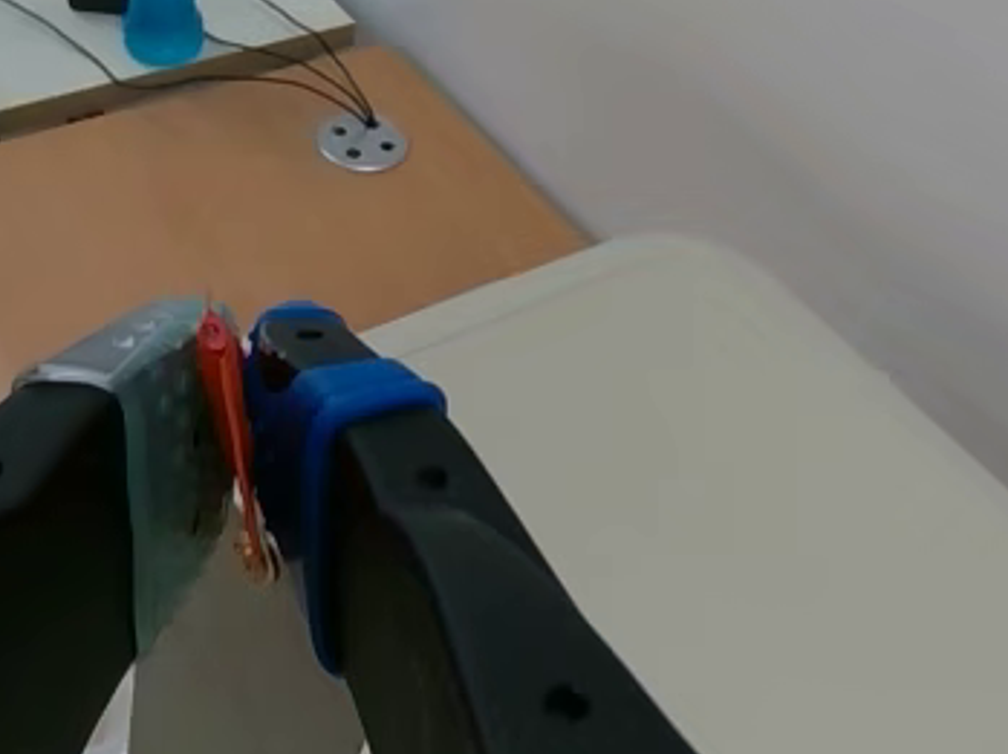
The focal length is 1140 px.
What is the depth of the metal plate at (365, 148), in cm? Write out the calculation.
Real size ≈ 7.6 cm
Opposite edges: (317, 136), (408, 152)
Apparent size = √((408 − 317)² + (152 − 136)²) = 92 px
Distance from the camera = focal length × real size / apparent size = 1140 × 7.6 / 92 = 94.2 cm
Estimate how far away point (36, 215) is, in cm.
84.3
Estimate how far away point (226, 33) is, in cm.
100.7
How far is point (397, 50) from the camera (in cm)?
102.8
